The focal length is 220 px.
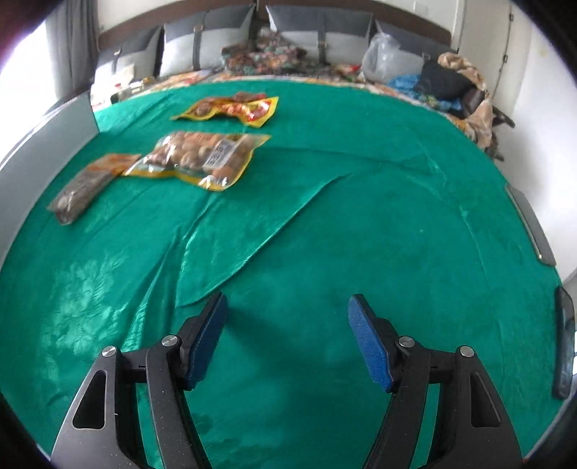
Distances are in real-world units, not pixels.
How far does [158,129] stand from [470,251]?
42.1 centimetres

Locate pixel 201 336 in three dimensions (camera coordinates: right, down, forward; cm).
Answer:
(-3.3, 3.8, 7.8)

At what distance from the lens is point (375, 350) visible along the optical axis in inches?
2.91

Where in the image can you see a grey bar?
(530,224)

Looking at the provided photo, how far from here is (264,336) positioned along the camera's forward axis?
0.11 metres

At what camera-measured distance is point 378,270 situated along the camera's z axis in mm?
142

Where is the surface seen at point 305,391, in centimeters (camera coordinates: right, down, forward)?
(1.1, 7.9, 9.6)

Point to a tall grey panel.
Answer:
(43,133)

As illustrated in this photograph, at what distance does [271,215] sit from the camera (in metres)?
0.17

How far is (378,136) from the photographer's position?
0.27 metres

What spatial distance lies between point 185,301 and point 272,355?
6.1 cm

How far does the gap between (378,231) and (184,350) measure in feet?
0.49

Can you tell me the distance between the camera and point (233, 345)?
0.11 metres

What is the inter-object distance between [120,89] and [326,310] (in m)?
1.35

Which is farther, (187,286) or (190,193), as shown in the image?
(190,193)

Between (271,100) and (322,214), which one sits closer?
(322,214)

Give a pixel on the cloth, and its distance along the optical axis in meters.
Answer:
(252, 224), 0.161 meters

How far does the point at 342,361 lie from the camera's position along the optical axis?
0.11 m

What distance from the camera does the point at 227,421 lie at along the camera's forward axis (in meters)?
0.08

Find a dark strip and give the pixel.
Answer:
(564, 342)
